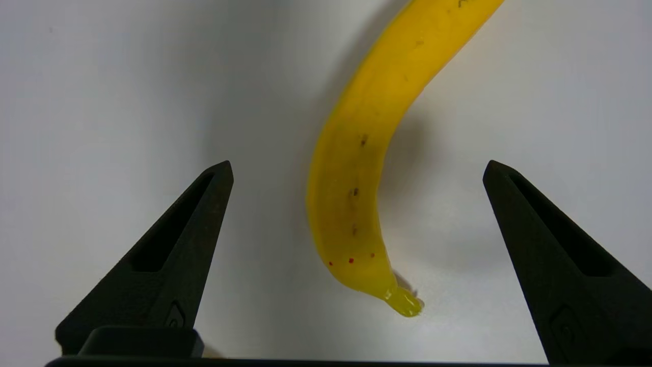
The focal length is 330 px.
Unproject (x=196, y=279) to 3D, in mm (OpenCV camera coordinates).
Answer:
(-35, 25, 88)

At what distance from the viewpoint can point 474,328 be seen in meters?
0.18

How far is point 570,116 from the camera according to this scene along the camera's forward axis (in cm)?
17.6

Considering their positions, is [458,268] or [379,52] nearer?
[379,52]

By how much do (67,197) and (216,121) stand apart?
100 mm

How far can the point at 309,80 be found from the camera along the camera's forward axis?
18.1cm

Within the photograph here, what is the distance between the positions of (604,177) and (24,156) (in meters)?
0.33

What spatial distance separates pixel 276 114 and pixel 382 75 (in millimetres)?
66

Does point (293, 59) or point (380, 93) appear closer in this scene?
point (380, 93)

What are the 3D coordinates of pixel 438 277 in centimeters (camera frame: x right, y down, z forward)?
(6.1, 5.1, 18.3)

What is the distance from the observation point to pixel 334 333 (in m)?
0.19

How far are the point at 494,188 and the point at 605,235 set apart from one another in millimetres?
116

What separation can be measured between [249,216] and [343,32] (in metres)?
0.11

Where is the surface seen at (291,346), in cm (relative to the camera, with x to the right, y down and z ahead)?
(-2.1, 9.2, 18.9)

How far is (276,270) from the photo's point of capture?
18.6 cm

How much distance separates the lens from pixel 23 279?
19.4cm

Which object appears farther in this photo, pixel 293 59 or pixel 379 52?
pixel 293 59

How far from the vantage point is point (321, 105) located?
0.18 metres

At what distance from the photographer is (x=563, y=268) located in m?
0.08

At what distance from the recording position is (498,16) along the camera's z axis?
17.7 cm

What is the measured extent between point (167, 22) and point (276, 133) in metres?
0.09
